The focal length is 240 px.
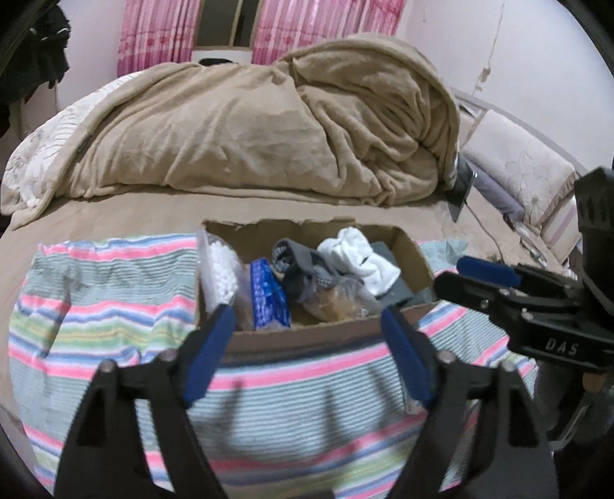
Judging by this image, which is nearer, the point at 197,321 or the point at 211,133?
the point at 197,321

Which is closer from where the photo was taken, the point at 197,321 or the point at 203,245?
the point at 197,321

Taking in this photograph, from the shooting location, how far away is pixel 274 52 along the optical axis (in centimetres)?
187.5

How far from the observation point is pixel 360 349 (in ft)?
0.77

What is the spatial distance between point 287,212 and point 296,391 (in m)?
0.31

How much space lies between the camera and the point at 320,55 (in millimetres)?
391

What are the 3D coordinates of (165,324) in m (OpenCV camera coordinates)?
(-0.136, 0.075, 0.192)

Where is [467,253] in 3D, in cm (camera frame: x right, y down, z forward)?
(33.0, 1.2, 39.6)

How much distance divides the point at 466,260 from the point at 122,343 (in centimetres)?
32.9

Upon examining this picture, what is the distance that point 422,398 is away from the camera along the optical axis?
0.203ft

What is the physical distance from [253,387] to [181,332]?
8.9 centimetres

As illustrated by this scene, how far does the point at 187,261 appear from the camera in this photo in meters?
0.26

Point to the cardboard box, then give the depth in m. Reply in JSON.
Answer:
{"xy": [413, 253], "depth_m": 0.282}

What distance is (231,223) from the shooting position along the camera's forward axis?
239 millimetres

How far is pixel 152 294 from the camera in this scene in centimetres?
23.7

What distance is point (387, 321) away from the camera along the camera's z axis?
108 millimetres

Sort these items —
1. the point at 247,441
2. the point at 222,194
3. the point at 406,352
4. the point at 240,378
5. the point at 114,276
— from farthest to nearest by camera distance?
the point at 222,194, the point at 114,276, the point at 240,378, the point at 247,441, the point at 406,352

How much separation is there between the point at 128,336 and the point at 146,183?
12.49 inches
